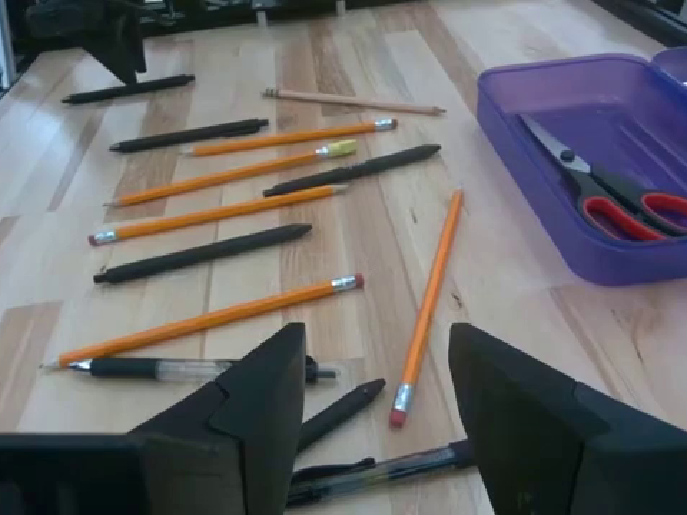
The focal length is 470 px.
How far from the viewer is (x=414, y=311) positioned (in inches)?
10.35

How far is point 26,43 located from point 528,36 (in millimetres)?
627

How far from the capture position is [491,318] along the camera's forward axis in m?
0.256

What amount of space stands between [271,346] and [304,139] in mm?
333

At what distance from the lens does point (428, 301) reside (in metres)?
0.262

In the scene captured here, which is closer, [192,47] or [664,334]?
[664,334]

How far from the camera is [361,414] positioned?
22.2cm

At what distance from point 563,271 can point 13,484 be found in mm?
286

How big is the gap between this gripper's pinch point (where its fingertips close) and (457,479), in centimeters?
12.2

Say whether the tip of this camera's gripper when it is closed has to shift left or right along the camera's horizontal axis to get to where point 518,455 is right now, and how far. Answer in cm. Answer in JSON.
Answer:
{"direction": "right", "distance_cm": 2.0}

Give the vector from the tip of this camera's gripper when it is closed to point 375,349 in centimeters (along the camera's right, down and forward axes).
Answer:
(0.8, 3.0, 13.7)

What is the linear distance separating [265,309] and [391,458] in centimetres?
10.9

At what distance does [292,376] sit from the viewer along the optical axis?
0.278ft

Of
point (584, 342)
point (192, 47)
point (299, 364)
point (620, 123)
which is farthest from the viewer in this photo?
point (192, 47)

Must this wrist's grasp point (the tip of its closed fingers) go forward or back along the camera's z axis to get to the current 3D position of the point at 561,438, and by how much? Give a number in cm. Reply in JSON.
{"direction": "back", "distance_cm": 4.6}

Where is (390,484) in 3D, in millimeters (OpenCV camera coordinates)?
(20, 97, 198)

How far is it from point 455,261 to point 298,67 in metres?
0.327

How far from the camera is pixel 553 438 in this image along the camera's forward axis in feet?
0.215

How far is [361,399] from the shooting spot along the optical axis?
0.726ft

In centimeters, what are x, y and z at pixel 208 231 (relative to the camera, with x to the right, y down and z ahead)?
(-9.5, -1.9, 32.6)

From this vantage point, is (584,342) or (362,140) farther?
(362,140)

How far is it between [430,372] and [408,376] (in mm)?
13

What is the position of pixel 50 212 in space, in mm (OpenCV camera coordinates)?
(-227, -35, 355)

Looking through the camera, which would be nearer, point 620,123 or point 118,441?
point 118,441

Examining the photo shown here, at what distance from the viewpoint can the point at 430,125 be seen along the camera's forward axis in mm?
405

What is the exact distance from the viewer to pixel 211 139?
0.417 m

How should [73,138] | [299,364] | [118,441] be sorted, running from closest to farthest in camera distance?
[118,441]
[299,364]
[73,138]
